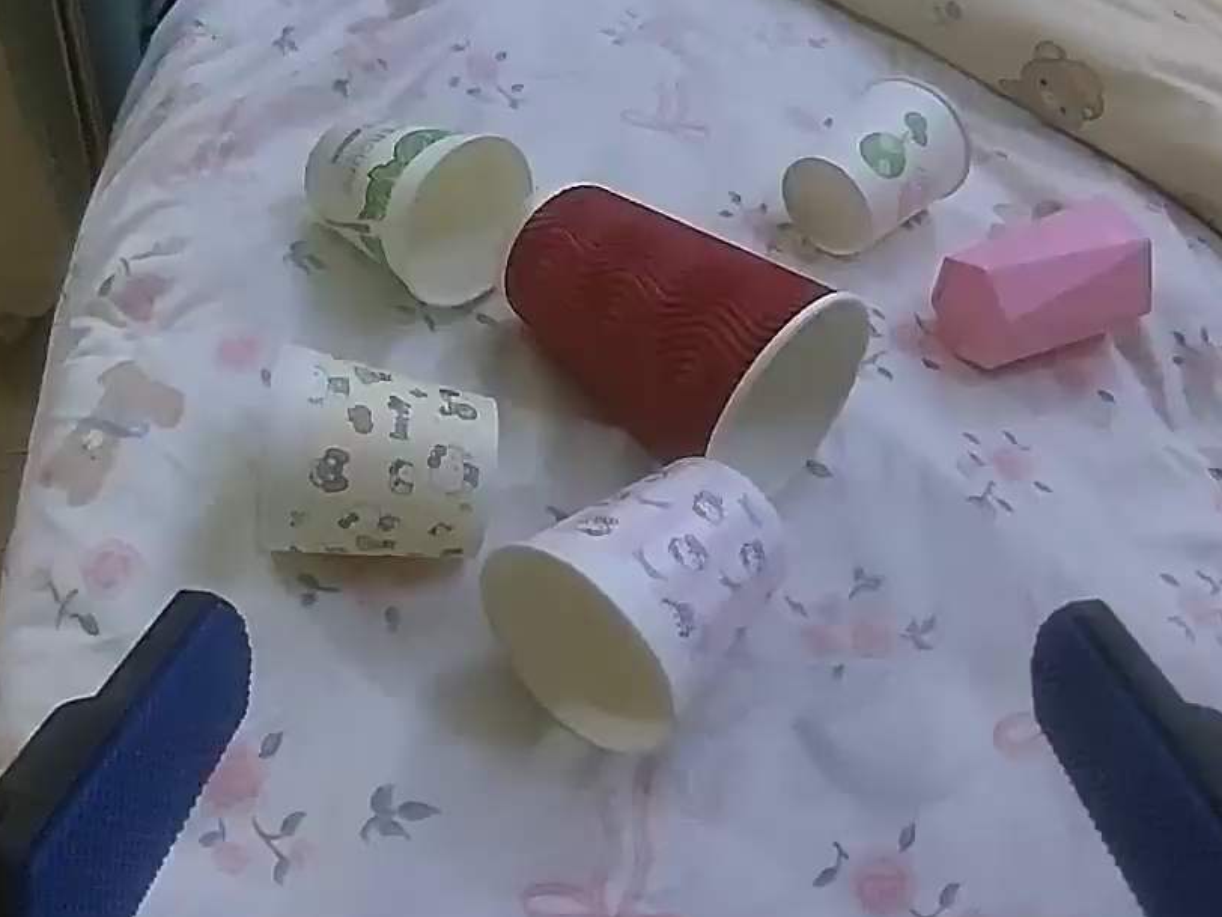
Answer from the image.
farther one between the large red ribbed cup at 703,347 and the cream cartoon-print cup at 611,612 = The large red ribbed cup.
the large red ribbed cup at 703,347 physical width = 2.9 in.
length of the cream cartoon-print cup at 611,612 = 3.5 in.
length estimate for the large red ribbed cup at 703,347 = 5.3 in.
